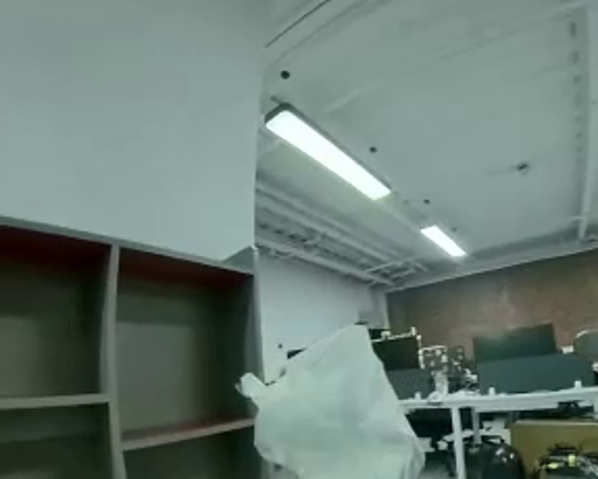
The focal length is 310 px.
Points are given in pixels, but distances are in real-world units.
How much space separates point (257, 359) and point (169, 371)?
0.168 m

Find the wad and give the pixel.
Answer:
[328, 417]

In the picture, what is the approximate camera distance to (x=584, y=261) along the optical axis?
11.489ft

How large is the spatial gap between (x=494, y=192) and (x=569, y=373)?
2352mm

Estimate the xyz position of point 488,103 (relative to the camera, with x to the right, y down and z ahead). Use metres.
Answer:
(1.337, -1.115, 2.129)

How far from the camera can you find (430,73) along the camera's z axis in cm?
198.7

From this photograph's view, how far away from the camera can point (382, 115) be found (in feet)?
7.818

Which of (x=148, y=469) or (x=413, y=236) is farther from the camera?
(x=413, y=236)

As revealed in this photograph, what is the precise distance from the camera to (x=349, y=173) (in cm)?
233.4

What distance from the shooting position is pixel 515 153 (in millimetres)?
2578

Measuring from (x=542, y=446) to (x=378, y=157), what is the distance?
2.713 meters

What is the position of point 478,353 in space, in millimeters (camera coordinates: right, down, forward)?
(1326, 803, 1976)

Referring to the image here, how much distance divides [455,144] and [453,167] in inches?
14.28

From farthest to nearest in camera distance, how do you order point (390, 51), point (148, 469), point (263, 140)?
point (263, 140) → point (390, 51) → point (148, 469)

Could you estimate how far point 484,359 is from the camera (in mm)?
1920

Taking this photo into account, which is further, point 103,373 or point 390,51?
point 390,51

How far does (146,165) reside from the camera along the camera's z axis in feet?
2.222

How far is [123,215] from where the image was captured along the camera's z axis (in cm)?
60.7
